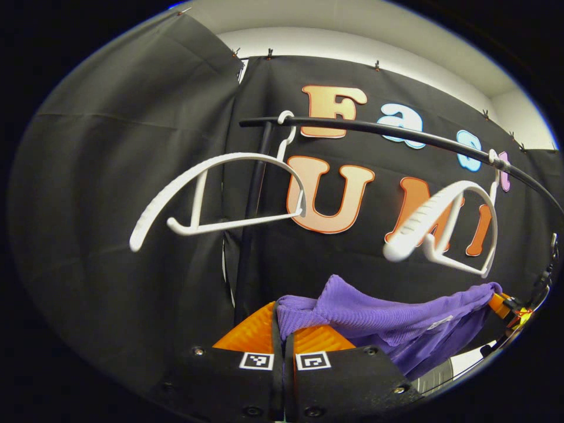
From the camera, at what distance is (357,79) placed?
0.602 m

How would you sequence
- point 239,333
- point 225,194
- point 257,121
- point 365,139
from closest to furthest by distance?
point 239,333 → point 257,121 → point 365,139 → point 225,194

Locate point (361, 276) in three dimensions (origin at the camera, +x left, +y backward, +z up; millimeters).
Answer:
(-337, -708, -314)

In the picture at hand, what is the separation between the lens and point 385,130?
192 millimetres

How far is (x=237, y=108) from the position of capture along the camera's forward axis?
72.6 cm

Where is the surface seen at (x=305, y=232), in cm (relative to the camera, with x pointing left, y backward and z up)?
(-9.6, -76.8, -10.1)

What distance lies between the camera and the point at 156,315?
0.429 metres

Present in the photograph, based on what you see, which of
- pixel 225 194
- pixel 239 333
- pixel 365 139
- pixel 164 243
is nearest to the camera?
pixel 239 333

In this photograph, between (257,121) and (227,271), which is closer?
(257,121)

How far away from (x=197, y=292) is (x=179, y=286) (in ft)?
0.372

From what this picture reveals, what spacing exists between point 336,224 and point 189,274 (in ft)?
1.970

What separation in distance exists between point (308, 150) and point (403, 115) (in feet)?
1.548

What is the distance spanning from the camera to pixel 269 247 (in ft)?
2.701

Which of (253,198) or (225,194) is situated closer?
(253,198)

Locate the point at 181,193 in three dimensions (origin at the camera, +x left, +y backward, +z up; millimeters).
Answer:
(327, -550, 67)

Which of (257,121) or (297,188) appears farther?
(297,188)

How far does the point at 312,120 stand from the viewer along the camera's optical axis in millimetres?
234

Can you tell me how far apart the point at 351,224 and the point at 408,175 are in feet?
1.050

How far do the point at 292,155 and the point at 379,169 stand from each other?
34.1 cm

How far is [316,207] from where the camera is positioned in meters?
0.702

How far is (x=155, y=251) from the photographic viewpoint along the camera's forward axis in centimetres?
46.2

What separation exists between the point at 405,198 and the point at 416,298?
56.4 centimetres

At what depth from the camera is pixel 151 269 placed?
1.446 feet
